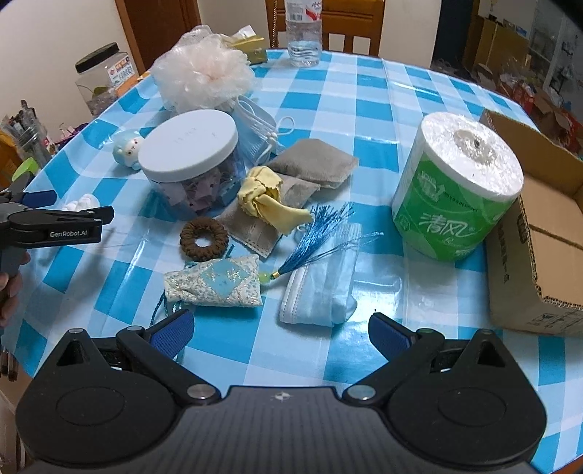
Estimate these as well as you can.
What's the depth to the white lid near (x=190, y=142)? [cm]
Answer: Roughly 21.9cm
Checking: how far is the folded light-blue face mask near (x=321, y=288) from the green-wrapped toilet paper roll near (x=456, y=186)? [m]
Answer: Roughly 0.119m
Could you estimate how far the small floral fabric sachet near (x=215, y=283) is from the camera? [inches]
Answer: Roughly 7.8in
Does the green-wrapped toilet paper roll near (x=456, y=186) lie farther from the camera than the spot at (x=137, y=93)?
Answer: No
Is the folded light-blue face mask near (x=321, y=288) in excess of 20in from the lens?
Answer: No
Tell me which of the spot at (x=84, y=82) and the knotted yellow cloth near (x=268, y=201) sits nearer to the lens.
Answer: The knotted yellow cloth near (x=268, y=201)
